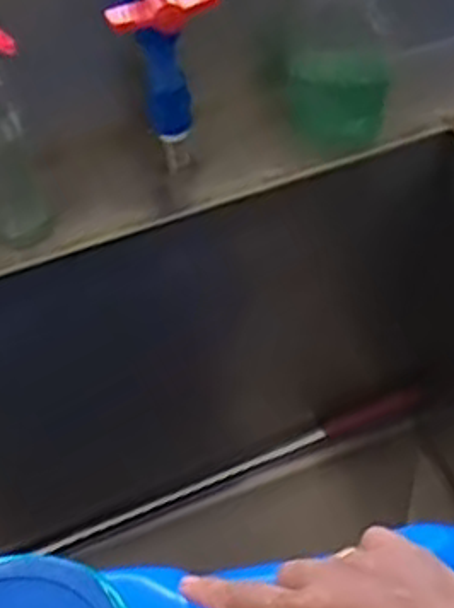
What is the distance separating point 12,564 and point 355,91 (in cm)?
42.1

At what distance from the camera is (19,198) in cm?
67.5

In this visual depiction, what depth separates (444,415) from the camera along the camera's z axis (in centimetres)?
95.8

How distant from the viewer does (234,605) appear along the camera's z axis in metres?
0.446

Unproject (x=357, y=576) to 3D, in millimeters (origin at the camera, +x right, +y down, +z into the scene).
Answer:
(58, 121, 432)

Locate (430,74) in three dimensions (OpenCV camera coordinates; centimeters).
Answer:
(20.3, -22.4, 101.6)

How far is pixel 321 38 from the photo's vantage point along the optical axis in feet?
2.290

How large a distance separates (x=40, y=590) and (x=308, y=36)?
41.2cm

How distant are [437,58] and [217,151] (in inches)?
12.24

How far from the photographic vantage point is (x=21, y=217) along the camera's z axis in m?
0.684

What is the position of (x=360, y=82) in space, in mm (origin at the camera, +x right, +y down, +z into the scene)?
(95, -154, 727)

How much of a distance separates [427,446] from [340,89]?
1.383ft

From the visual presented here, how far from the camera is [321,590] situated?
0.425m

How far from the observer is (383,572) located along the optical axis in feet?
1.424

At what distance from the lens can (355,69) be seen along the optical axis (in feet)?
2.355

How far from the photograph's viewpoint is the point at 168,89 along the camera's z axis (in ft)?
2.212
